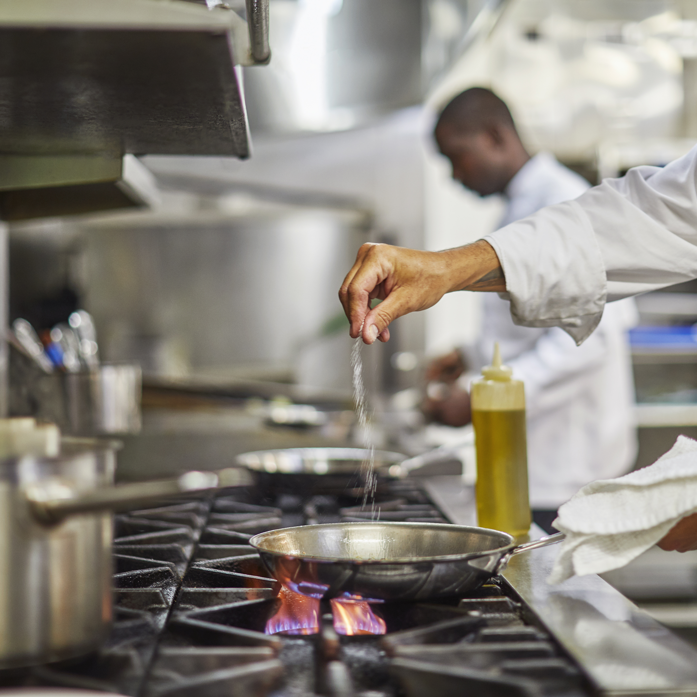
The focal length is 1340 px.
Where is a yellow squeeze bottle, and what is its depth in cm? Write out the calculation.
Location: (502, 448)
Opposite edges: (497, 342), (508, 532)
Size in pixels = sqrt((508 - 497)^2 + (532 - 342)^2) = 190 px
Real size: about 22.3 cm
Depth = focal length * real size / size in pixels = 1340 * 22.3 / 190 = 157.3 cm
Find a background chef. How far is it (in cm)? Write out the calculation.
Location: (533, 353)
Opposite edges: (477, 87), (580, 485)
Size in pixels = sqrt((580 - 477)^2 + (485 - 87)^2) = 411 px
Real size: about 86.9 cm
Depth = focal length * real size / size in pixels = 1340 * 86.9 / 411 = 283.3 cm
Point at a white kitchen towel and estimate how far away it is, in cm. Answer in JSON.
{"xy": [642, 507], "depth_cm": 124.6}
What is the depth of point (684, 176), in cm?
163.2
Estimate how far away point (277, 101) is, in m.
2.893
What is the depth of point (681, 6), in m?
3.935
